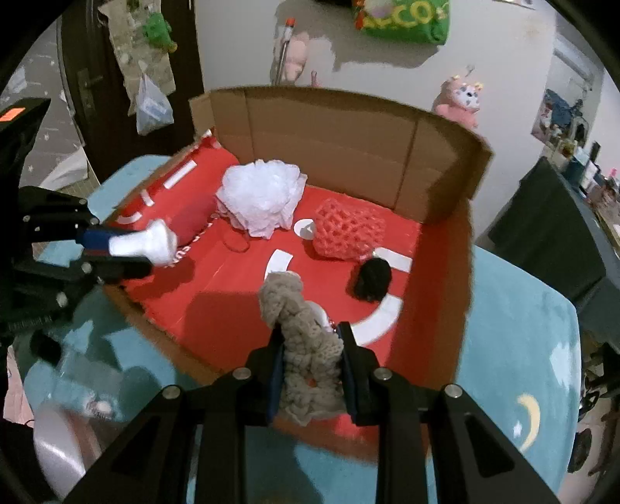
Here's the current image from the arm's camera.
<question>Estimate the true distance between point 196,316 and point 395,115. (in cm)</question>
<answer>27.6 cm.</answer>
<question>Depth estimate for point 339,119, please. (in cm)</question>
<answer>22.3 cm.</answer>
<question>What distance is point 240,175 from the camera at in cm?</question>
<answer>22.1 cm.</answer>
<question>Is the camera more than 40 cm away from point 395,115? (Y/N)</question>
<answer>N.</answer>
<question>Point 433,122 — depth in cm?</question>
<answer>17.7 cm.</answer>
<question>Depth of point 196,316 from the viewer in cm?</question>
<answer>20.1 cm.</answer>
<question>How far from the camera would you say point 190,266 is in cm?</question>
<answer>23.4 cm.</answer>
